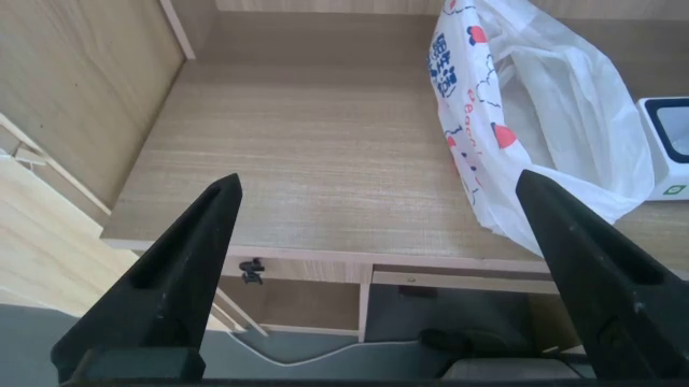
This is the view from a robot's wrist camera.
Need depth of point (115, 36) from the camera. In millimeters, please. Looks like 391 mm.
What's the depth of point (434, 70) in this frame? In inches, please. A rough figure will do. Its depth is about 17 in.
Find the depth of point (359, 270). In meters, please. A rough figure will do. Roughly 0.43 m from the viewpoint.
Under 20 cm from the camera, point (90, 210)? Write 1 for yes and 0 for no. 0
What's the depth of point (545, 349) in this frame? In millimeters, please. 849 mm, roughly.
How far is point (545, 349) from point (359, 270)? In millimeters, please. Somewhere around 688 mm.
